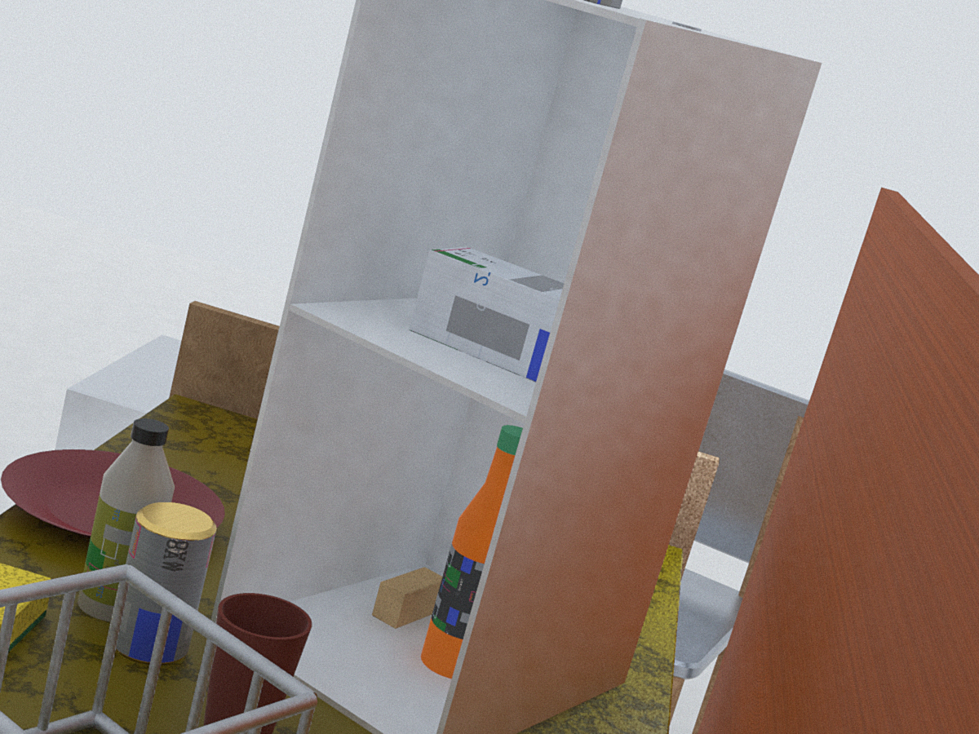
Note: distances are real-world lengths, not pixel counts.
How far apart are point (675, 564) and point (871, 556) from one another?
636 millimetres

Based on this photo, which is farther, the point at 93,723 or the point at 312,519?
the point at 312,519

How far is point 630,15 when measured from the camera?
1052 mm

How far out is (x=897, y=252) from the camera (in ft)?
4.81

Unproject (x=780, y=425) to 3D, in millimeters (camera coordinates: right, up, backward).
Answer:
(527, -106, -2718)

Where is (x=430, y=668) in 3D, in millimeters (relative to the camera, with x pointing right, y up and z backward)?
(-53, -272, -1351)

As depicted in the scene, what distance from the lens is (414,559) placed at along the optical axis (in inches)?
61.23

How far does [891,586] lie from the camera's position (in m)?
1.06

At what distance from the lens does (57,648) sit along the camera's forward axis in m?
1.07

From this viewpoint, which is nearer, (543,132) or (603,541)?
(603,541)

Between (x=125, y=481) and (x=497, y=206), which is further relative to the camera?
(x=497, y=206)

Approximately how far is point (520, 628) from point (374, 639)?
20.4 centimetres

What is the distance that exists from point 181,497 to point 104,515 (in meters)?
0.28

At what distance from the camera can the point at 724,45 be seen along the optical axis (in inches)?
44.83

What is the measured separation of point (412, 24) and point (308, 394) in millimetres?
331

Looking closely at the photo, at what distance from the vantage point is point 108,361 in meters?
4.55

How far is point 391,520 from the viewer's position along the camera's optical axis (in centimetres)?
149.3

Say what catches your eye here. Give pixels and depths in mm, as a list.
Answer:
- can [172, 563]: 1213 mm
